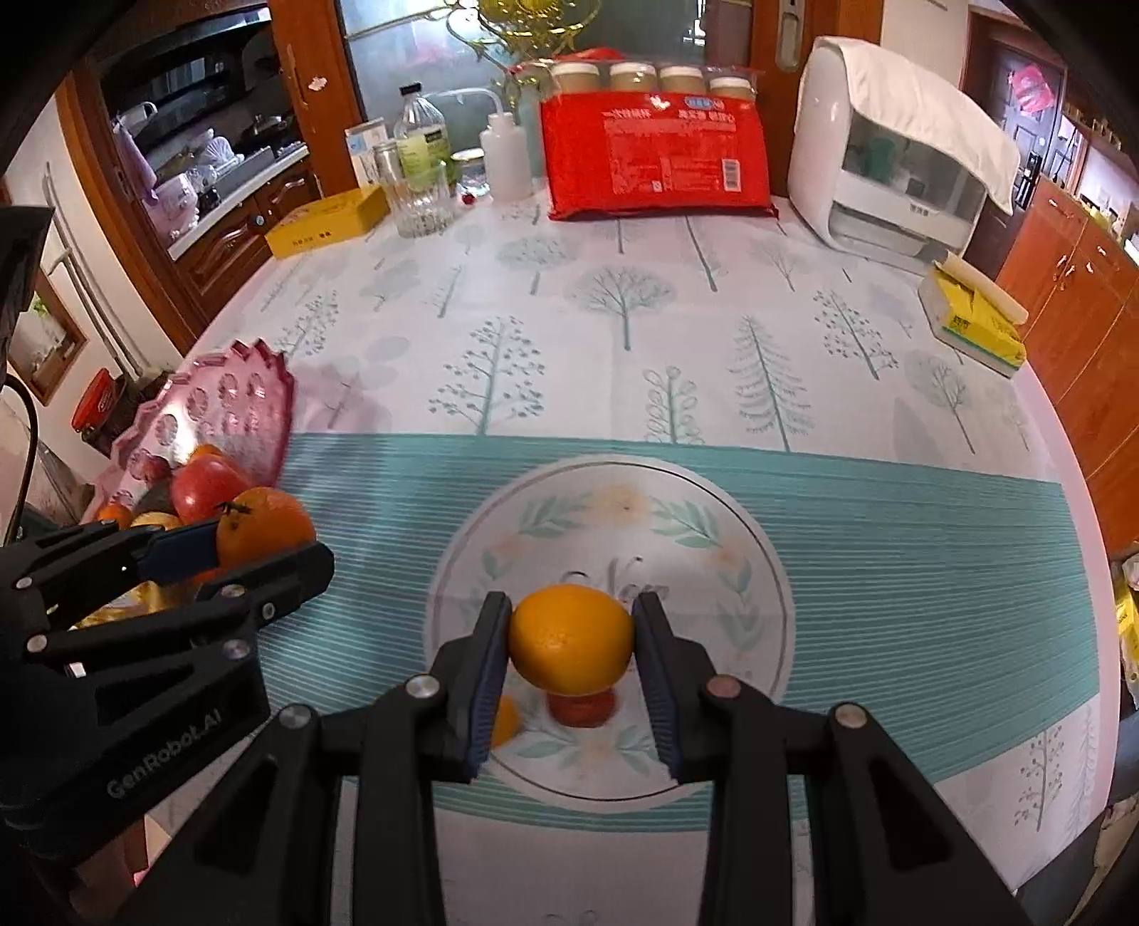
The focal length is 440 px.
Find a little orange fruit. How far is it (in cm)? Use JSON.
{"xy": [571, 635], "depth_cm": 10.2}
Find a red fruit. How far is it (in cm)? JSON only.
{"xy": [203, 484], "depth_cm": 20.6}
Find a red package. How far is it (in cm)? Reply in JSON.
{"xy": [618, 152], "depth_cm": 37.2}
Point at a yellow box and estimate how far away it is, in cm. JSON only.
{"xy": [342, 216], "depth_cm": 45.3}
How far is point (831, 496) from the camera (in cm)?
24.9
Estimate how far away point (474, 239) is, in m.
0.434
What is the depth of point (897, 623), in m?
0.203
